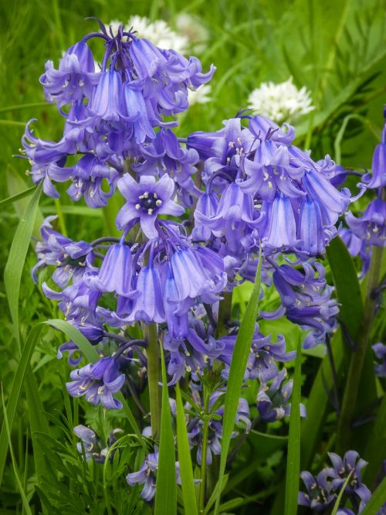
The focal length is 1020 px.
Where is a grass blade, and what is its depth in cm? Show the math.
Position in the image: (19, 259)
Edge pixels: (19, 347), (39, 185)
Size in the image = √((39 - 19)² + (347 - 185)²) = 163 px
Real size ≈ 7.2 cm
Distance from the camera = focal length · real size / size in the image = 1020 · 7.2 / 163 = 45.1 cm
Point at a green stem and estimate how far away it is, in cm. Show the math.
Position in the image: (204, 452)
Edge pixels: (201, 513), (204, 386)
Size in the image = √((204 - 201)² + (513 - 386)²) = 127 px
Real size ≈ 5.5 cm
Distance from the camera = focal length · real size / size in the image = 1020 · 5.5 / 127 = 44.2 cm
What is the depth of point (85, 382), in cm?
44.7
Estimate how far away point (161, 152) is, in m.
0.436
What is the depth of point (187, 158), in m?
0.438
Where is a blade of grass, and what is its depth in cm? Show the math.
Position in the image: (165, 455)
Edge pixels: (160, 346), (167, 514)
Size in the image = √((167 - 160)² + (514 - 346)²) = 168 px
Real size ≈ 6.8 cm
Distance from the camera = focal length · real size / size in the image = 1020 · 6.8 / 168 = 41.3 cm
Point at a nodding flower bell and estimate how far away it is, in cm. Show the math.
Position in the image: (147, 202)
Edge pixels: (116, 216), (174, 192)
Size in the image = √((174 - 116)² + (216 - 192)²) = 63 px
Real size ≈ 2.5 cm
Distance from the camera = focal length · real size / size in the image = 1020 · 2.5 / 63 = 40.5 cm
